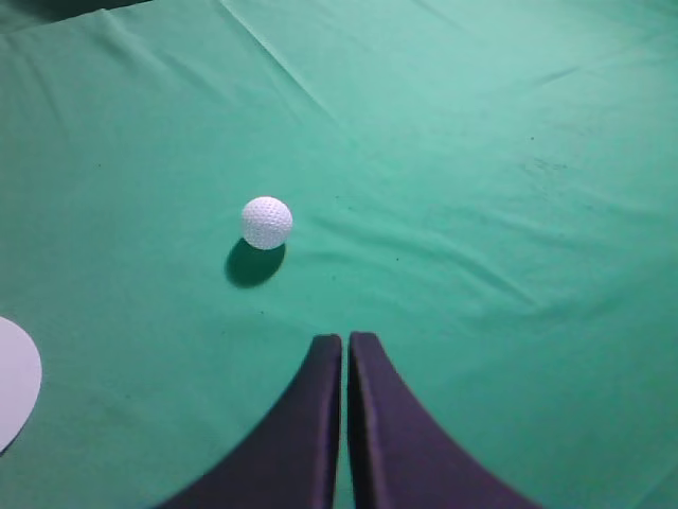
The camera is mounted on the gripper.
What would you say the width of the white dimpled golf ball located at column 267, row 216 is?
Just about 35 mm.

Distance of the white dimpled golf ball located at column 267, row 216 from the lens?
It's about 375 mm away.

